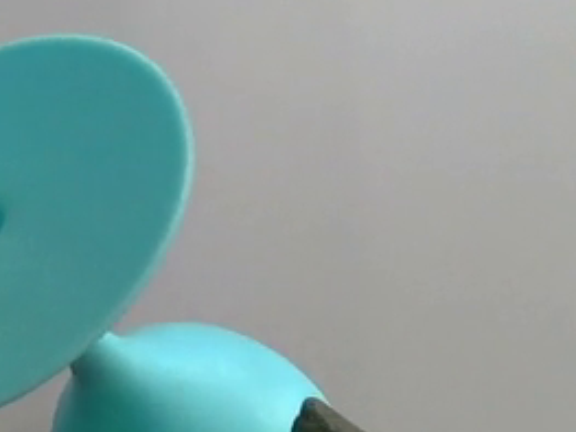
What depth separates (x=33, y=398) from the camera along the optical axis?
0.563 metres

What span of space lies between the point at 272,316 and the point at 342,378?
67 millimetres

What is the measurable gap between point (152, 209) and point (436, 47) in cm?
46.2

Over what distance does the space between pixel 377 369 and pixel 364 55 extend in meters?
0.208

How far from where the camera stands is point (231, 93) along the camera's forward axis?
0.559 meters

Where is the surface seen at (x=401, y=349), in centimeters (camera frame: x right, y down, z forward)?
(7.6, 9.2, 60.3)

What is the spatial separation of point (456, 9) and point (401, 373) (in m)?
0.238

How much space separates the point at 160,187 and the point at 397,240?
18.07 inches

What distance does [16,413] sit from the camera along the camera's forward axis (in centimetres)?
56.3

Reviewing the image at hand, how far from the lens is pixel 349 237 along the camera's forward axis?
23.00 inches

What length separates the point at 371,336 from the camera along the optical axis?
0.597 metres

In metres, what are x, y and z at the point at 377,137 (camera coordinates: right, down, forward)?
(0.055, -0.049, 0.577)

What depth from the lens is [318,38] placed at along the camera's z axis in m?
0.562

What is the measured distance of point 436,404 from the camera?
2.010 feet

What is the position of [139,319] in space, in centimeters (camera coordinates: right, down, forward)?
(-10.0, 6.9, 56.9)

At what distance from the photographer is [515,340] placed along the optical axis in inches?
24.22

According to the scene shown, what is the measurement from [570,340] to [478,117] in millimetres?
168

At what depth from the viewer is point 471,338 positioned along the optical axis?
609 mm
